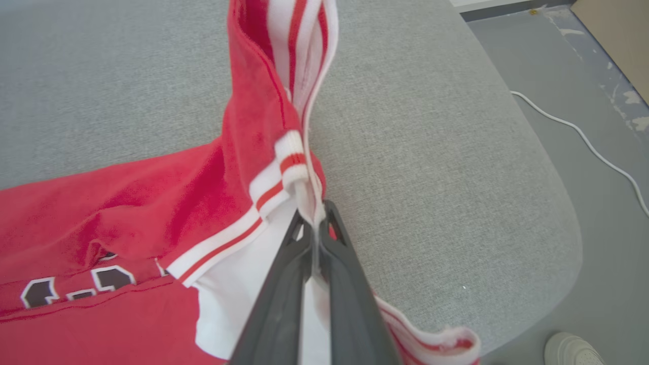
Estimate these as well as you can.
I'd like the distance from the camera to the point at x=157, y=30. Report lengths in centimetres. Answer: The depth is 22.7 cm.
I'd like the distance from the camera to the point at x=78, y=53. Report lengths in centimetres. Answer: The depth is 21.7 cm.
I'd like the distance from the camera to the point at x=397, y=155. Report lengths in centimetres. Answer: The depth is 20.4 cm.
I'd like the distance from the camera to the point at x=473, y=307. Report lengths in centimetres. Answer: The depth is 18.6 cm.
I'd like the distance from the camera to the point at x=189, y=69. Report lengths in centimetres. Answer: The depth is 21.3 cm.
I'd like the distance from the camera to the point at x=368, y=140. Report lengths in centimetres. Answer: The depth is 20.5 cm.
